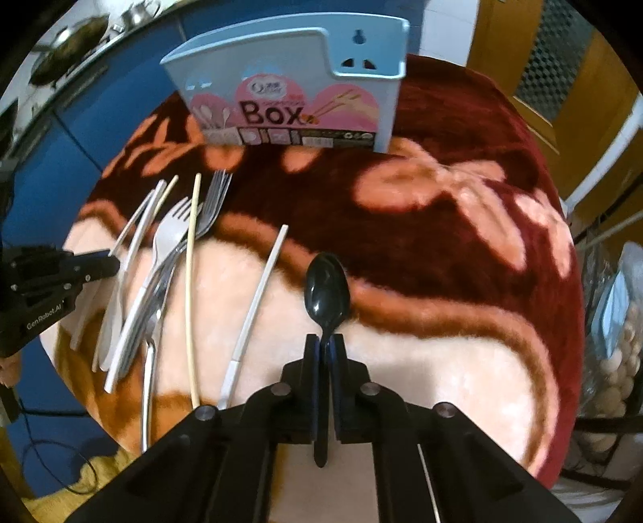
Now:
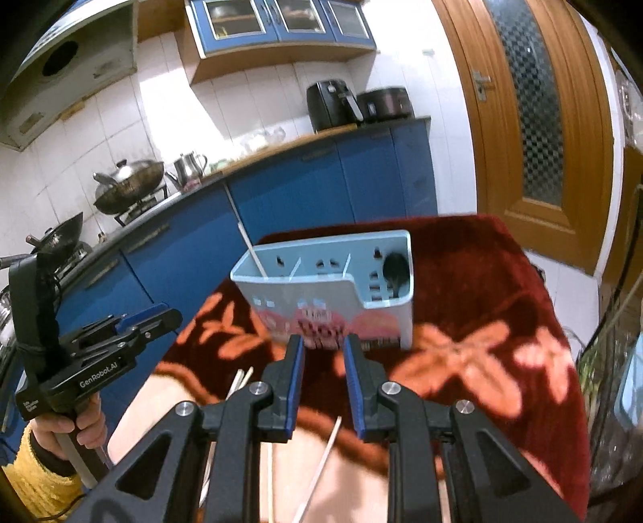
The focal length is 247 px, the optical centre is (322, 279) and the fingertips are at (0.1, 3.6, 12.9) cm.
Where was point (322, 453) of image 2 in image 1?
[259, 278]
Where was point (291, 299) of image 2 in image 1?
[235, 70]
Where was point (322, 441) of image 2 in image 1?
[259, 260]
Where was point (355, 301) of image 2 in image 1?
[323, 65]
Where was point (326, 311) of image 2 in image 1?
[279, 81]
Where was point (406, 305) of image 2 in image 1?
[394, 83]
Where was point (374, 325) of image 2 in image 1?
[344, 107]
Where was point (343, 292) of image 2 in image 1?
[307, 50]
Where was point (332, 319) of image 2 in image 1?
[288, 94]
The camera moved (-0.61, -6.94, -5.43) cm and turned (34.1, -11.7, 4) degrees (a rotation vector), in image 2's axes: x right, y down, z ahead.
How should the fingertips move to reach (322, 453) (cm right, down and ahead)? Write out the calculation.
Match in image 1: (259, 278)
Lens distortion: too large to triangulate
Depth by eye: about 17.9 cm
Right of the camera: about 0.0 cm
Down from the camera: about 15.4 cm
Offset = (right, down, depth) - fingertips = (0.0, 15.4, 17.9) - (0.1, 3.6, 12.9) = (-0.1, 11.8, 5.0) cm
Between the fingers? no
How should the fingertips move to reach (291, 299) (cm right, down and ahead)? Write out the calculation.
Match in image 1: (235, 70)
Lens distortion: too large to triangulate
Depth by eye: about 24.3 cm
Right of the camera = (x - centre x) * depth / focal length = (291 - 322) * 24.3 / 247 = -3.0 cm
Down from the camera = (y - centre y) * depth / focal length = (299 - 279) * 24.3 / 247 = 2.0 cm
Offset = (right, down, depth) - fingertips = (-3.0, 2.0, 24.3) - (0.1, 3.6, 12.9) = (-3.1, -1.6, 11.4) cm
Between the fingers? no
